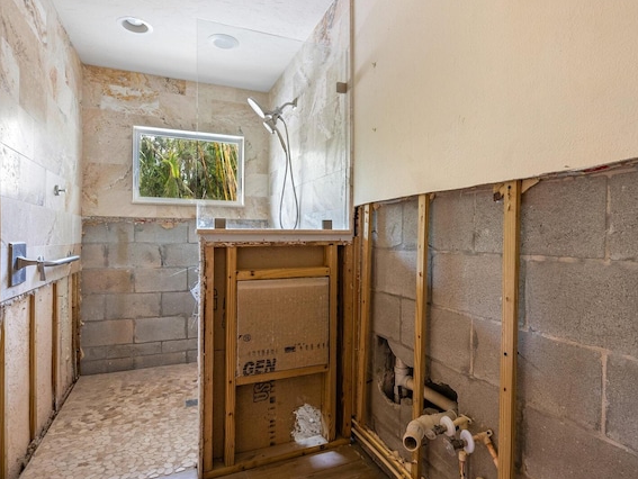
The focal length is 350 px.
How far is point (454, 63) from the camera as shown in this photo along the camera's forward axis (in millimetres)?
1261

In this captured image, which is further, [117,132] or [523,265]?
[117,132]

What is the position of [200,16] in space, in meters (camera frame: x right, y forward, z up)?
(-0.76, 2.30, 1.45)

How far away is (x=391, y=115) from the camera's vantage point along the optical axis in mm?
1649

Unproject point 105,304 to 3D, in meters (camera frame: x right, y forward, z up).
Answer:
(-1.80, 2.99, -0.55)

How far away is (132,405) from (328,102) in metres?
2.43

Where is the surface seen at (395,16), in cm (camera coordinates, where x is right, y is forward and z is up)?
(35, 160, 101)

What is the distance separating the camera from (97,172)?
2.96m

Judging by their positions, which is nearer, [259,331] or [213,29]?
[259,331]

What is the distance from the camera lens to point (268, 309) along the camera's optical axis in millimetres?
1793

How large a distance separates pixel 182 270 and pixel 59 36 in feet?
6.19

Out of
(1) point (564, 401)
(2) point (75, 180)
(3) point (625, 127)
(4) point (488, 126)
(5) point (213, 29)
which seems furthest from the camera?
(2) point (75, 180)

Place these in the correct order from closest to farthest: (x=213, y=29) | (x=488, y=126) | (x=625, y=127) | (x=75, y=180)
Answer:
(x=625, y=127), (x=488, y=126), (x=213, y=29), (x=75, y=180)

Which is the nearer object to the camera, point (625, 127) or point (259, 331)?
point (625, 127)

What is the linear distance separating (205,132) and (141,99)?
97 cm

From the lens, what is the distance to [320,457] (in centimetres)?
185

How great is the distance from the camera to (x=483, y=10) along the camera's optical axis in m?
1.14

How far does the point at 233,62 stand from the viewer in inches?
103

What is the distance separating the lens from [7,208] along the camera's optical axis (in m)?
1.54

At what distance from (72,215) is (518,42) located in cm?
292

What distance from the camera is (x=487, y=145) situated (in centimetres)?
113

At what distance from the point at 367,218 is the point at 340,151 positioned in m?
0.49

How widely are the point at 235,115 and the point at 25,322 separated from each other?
5.78 ft
